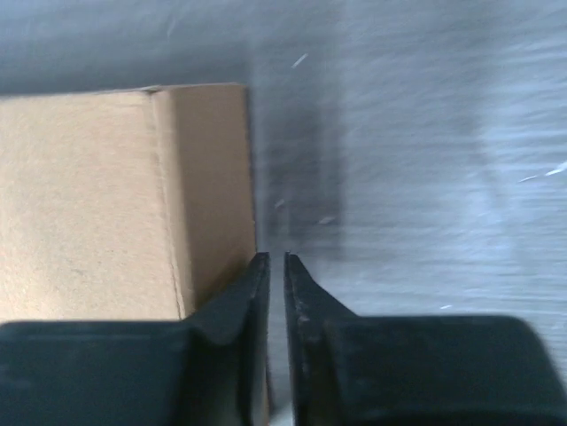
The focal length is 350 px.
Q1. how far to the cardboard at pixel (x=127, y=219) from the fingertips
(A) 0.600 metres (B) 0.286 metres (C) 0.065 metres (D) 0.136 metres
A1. C

